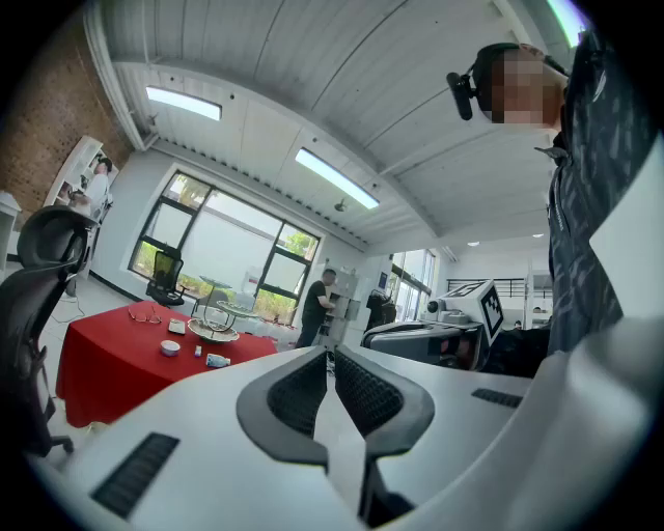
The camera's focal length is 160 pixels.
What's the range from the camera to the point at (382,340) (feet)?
0.5 feet
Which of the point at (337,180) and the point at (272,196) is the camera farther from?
the point at (272,196)
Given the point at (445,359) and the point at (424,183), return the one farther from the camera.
the point at (424,183)
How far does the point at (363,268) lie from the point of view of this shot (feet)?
13.4 feet
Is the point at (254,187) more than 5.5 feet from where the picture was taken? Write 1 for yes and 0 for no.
1
